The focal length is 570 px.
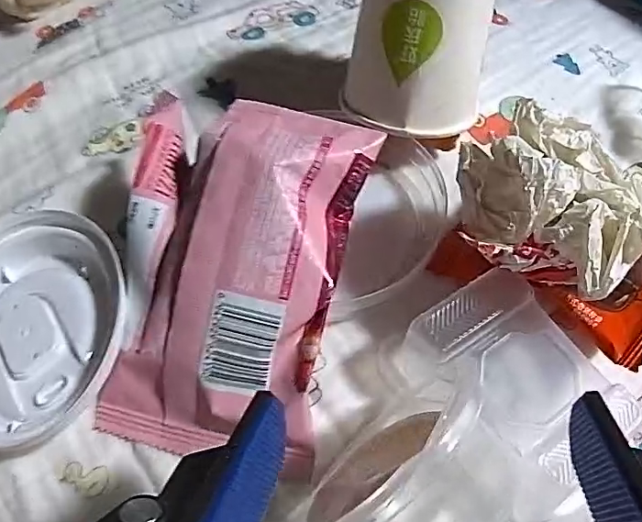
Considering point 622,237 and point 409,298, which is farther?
point 409,298

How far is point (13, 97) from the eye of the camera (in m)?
0.281

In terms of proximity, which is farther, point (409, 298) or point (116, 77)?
point (116, 77)

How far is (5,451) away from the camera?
17.6 cm

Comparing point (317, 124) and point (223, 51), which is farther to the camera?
point (223, 51)

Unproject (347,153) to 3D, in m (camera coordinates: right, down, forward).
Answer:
(0.008, -0.036, 0.190)

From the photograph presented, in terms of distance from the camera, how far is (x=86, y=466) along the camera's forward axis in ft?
0.573

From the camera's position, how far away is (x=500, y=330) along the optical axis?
0.172 meters

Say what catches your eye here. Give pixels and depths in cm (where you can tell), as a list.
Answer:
- upturned paper cup (425,26): 19.9 cm
- clear plastic cup (387,488)
- white lid (22,327): 19.8 cm
- orange wrapper (618,304)
- pink wrapper (250,267): 17.6 cm

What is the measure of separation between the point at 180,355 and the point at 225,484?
0.092m

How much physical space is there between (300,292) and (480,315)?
57mm

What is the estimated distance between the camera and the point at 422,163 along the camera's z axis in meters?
0.245

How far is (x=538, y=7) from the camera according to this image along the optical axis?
321mm

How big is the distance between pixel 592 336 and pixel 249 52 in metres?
0.225

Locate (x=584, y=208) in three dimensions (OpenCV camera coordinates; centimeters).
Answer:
(7.8, -1.6, 15.5)

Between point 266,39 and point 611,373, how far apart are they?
9.64 inches

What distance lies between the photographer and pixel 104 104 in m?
0.273

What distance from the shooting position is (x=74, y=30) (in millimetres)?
317
